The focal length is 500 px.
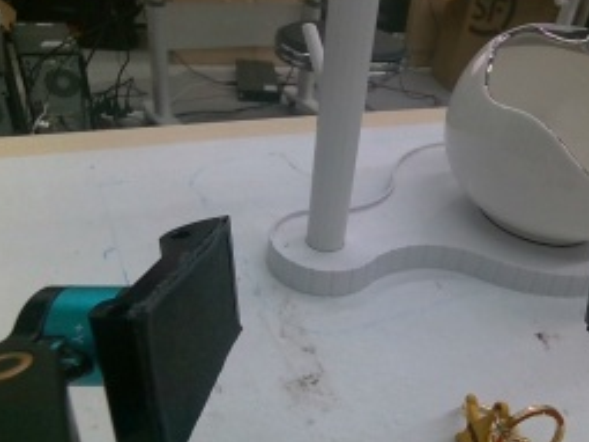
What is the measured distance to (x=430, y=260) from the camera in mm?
270

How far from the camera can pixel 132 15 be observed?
257.6 centimetres

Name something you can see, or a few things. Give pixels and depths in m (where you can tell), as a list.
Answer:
- white bowl (562, 140)
- cardboard box (497, 10): 2.372 m
- white post (343, 105): 0.221 m

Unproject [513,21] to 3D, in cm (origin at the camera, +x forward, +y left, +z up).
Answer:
(239.4, -108.8, 99.1)

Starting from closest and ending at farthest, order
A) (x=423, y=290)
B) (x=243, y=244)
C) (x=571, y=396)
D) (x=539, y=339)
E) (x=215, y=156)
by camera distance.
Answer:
1. (x=571, y=396)
2. (x=539, y=339)
3. (x=423, y=290)
4. (x=243, y=244)
5. (x=215, y=156)

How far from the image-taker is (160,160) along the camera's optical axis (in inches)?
13.85

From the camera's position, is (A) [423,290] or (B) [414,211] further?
(B) [414,211]

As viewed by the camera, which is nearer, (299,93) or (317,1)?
(317,1)

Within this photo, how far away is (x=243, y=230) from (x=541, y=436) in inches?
7.23

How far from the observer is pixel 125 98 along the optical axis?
1.97 metres

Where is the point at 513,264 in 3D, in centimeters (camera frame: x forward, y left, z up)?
(25.7, -11.9, -2.4)

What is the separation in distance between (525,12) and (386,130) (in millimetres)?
2392

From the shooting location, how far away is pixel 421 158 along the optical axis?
1.198 ft

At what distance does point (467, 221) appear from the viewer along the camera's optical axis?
0.957ft

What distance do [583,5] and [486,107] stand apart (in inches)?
90.51

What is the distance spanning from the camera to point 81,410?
18.9cm

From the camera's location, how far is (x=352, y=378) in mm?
206

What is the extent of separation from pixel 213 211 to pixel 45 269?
0.09 metres
